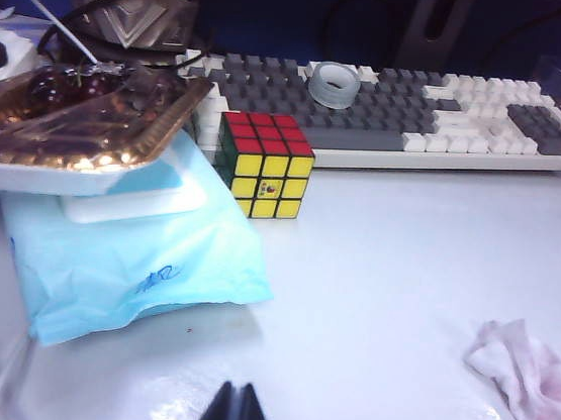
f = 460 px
[request] What depth would a depth sensor at the camera report for the point at 21,140 (centimeters)? Reply in plain English.
[reply] Relative to the camera, the point at 21,140 sits at a depth of 18.6 centimetres.
[request] What depth would a depth sensor at the camera report for the point at 454,224 (centimeters)? Reply in plain English.
[reply] Relative to the camera, the point at 454,224 sits at a depth of 39.2 centimetres.
[request] What depth would a depth sensor at the camera report for the pale blue wipe packet at 133,267 (centimeters)? Reply in plain English.
[reply] Relative to the camera, the pale blue wipe packet at 133,267 sits at a depth of 22.4 centimetres.
[request] What depth would a depth sensor at the camera report for the wet wipes at 537,377 (centimeters)? Reply in plain English.
[reply] Relative to the camera, the wet wipes at 537,377 sits at a depth of 27.9 centimetres.
[request] What depth would a depth sensor at the camera report for the keyboard at 395,114 (centimeters)? Reply in plain English.
[reply] Relative to the camera, the keyboard at 395,114 sits at a depth of 45.1 centimetres.
[request] What depth would a depth sensor at the camera report for the point at 180,340 (centimeters)? Reply in plain English.
[reply] Relative to the camera, the point at 180,340 sits at a depth of 25.0 centimetres.
